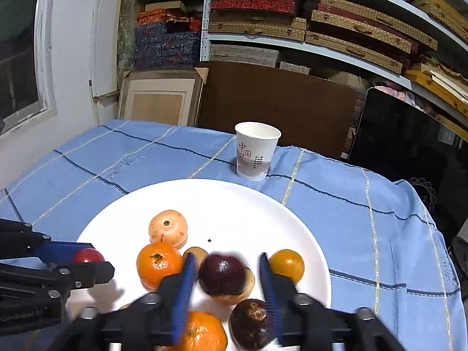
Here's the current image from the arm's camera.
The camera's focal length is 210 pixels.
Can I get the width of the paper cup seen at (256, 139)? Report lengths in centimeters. 5.7
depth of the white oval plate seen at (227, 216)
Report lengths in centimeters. 26.4
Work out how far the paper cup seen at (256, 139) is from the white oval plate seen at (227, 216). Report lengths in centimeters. 12.1
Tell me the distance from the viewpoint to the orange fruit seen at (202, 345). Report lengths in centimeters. 12.0
